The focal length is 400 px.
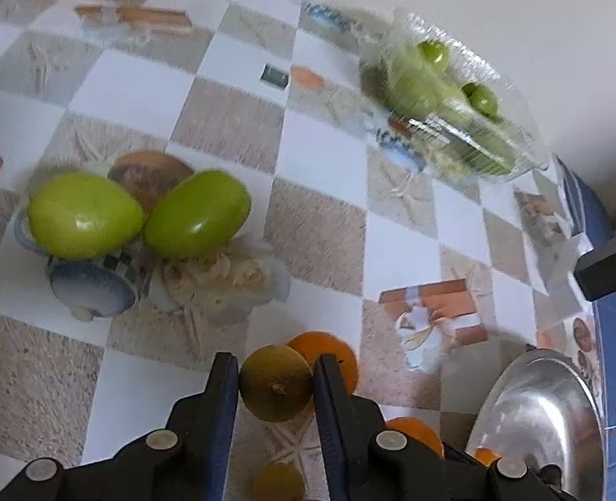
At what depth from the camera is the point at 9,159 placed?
16.2cm

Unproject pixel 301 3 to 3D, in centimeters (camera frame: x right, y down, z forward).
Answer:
(-0.2, -24.9, 34.9)

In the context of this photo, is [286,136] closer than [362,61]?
Yes

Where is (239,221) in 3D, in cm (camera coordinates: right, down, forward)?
(-3.2, -1.4, 18.6)

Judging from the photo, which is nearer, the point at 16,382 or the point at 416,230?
the point at 16,382

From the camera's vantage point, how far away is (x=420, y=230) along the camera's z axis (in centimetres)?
27.9

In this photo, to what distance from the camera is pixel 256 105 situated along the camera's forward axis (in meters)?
0.254

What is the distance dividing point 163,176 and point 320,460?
17.0 centimetres

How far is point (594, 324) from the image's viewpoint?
0.385 metres

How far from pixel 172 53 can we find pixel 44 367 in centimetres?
21.5

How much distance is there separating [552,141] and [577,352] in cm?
31.4

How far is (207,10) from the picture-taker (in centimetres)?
28.1

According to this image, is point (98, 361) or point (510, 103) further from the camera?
point (510, 103)

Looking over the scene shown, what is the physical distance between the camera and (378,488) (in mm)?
68

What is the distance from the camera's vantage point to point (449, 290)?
0.271 m

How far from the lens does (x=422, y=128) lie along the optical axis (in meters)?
0.328

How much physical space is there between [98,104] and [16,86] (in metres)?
0.056

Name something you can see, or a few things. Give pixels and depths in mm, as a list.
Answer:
- small yellow-green citrus fruit [276, 381]: 116 mm
